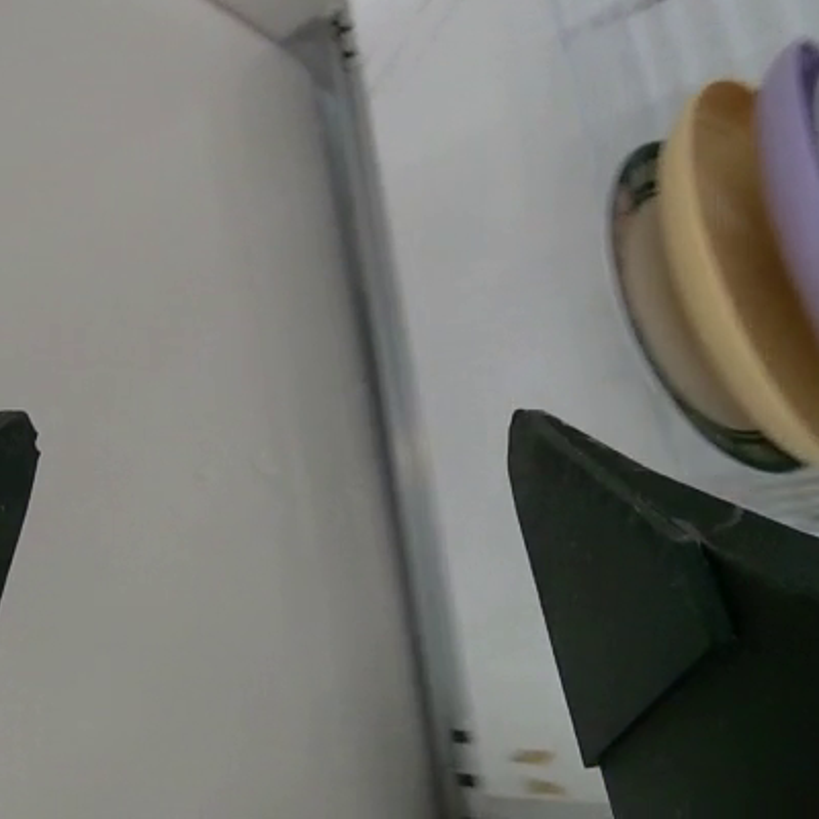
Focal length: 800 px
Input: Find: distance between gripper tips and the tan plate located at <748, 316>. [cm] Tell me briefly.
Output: 24 cm in a straight line.
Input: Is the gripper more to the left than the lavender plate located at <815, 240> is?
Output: yes
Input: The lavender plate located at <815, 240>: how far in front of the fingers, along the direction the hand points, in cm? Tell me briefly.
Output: 13 cm from the fingertips.
